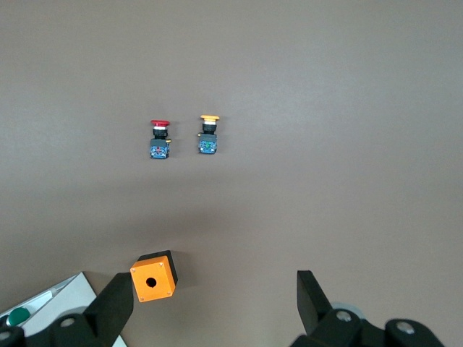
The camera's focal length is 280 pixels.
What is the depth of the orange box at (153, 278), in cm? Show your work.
Real size ≈ 8.6 cm
Edges: (148, 258), (158, 299)
Size in the image = √((158 − 148)² + (299 − 258)²) = 42 px
Depth = focal length × real size / size in the image = 280 × 8.6 / 42 = 57.3 cm
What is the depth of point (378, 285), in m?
0.636
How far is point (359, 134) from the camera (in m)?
0.590
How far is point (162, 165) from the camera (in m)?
0.603
